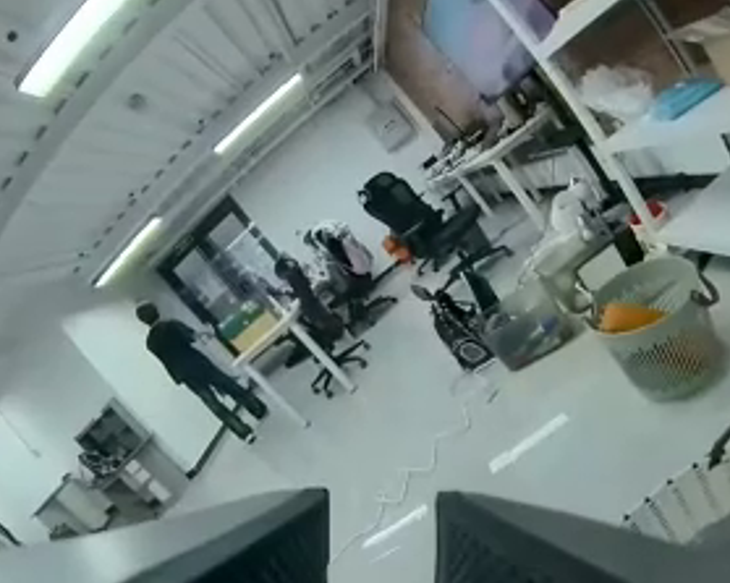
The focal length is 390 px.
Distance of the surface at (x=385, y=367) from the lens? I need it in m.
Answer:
about 2.922 metres
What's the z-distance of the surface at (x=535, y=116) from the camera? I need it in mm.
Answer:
about 2370 millimetres
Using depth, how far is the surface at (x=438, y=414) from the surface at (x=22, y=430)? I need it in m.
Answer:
about 5.513 metres
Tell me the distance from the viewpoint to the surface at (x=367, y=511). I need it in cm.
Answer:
about 156.2 centimetres
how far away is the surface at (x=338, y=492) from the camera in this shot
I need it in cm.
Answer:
about 185.9 centimetres
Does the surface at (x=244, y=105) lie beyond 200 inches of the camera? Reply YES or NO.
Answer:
NO
